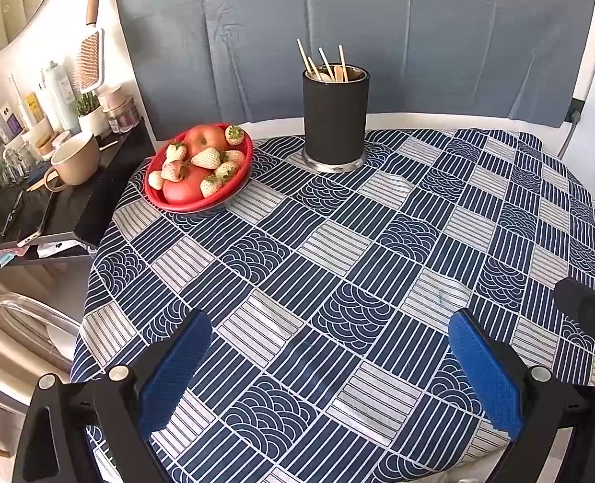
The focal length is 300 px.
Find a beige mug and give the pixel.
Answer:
(75, 159)

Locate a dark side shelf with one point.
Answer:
[66, 204]

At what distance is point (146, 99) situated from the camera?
550mm

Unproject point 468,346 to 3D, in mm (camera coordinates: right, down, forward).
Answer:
(60, 39, 88)

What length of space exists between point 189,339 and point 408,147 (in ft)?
1.815

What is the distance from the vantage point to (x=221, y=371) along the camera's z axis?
0.294 metres

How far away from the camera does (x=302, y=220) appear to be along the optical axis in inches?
16.66

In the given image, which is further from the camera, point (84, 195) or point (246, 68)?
point (246, 68)

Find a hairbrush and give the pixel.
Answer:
(88,56)

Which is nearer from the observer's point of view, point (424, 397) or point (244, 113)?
point (424, 397)

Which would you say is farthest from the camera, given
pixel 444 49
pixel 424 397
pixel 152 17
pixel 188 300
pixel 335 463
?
pixel 444 49

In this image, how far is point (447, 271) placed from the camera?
1.138 feet

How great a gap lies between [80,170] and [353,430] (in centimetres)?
56.4

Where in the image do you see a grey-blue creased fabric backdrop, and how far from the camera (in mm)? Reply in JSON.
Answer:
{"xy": [354, 13], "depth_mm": 434}

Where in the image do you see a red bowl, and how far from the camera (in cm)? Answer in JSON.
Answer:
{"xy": [171, 202], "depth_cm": 39.3}

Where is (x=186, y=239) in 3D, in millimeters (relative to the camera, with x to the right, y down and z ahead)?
(-167, -2, 420)

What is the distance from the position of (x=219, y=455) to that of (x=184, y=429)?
1.84 inches

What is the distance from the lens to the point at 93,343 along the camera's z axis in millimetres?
306

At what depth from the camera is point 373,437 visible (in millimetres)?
235

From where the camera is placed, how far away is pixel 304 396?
0.892 ft

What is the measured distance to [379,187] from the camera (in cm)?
46.4

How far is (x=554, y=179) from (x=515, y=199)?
0.187 meters
